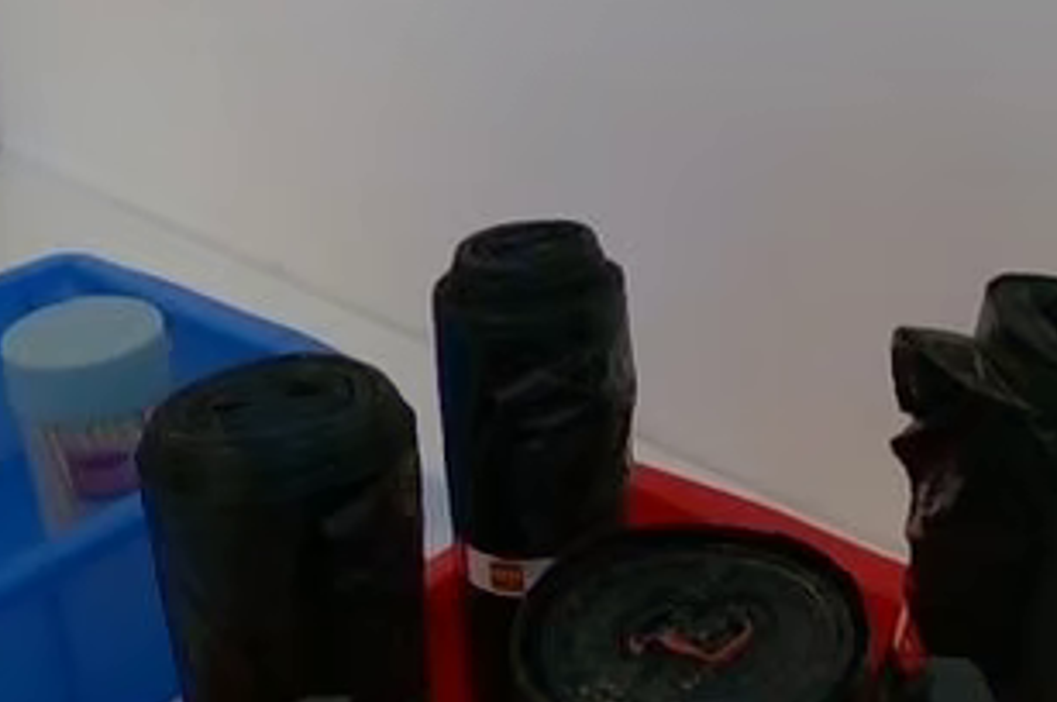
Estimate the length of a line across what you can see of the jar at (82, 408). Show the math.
True span ≈ 4.9 cm
Opposite edges: (18, 427), (177, 382)
Apparent span = √((177 − 18)² + (427 − 382)²) = 165 px
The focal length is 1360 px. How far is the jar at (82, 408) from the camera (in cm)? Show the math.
Distance = focal length × true span / apparent span = 1360 × 4.9 / 165 = 40.4 cm
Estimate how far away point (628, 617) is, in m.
0.176
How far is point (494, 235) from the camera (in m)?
0.293
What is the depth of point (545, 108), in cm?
50.8
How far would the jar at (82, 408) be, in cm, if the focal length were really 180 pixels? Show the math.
Distance = focal length × true span / apparent span = 180 × 4.9 / 165 = 5.3 cm
